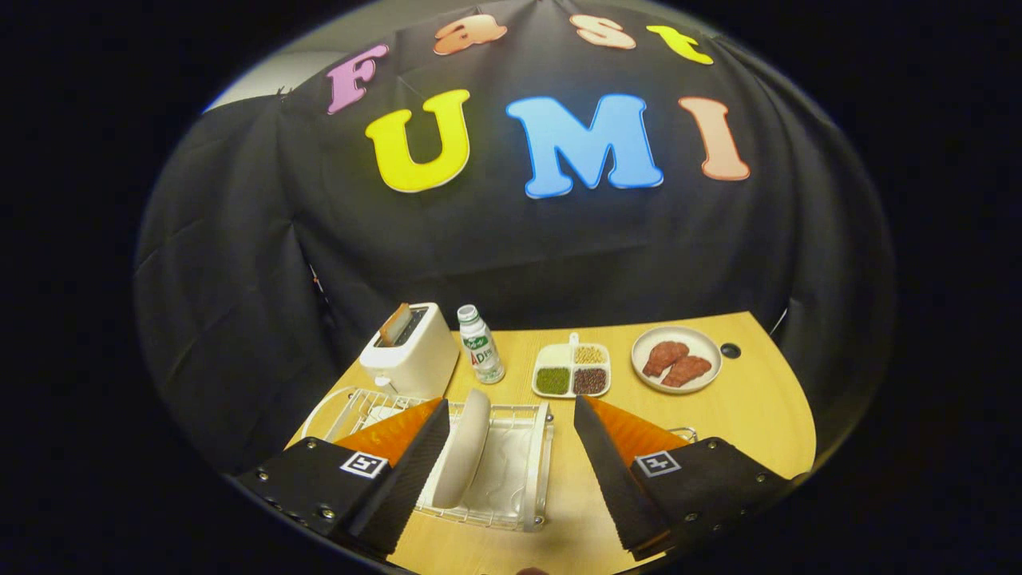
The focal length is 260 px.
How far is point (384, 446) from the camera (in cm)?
8.1
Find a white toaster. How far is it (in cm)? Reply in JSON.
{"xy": [409, 366], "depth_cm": 41.0}
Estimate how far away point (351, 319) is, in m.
0.848
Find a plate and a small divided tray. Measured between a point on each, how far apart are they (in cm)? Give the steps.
Plate: at (693, 338), depth ≈ 49.5 cm
Small divided tray: at (572, 364), depth ≈ 51.9 cm
Offset in the image plane ≈ 29.0 cm
Depth offset = 51.9 - 49.5 = 2.4 cm
Straight-line distance = √(offset in the image plane² + depth offset²) = √(29.0² + 2.4²) = 29.1 cm
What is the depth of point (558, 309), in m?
0.723
